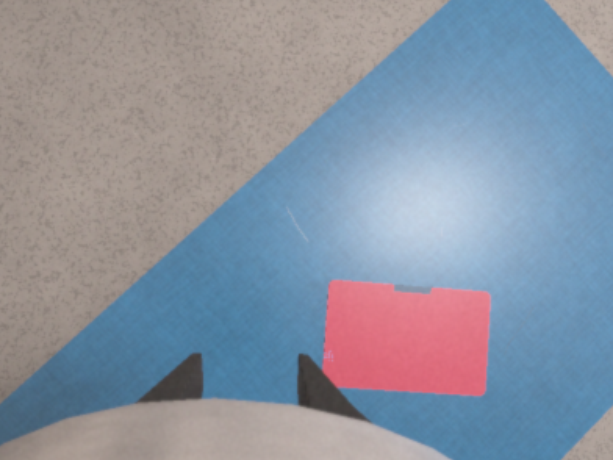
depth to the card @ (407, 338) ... 0.21 m
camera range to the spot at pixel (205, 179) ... 0.20 m
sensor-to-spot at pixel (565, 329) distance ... 0.22 m
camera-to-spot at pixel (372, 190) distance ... 0.21 m
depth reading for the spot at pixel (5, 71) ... 0.19 m
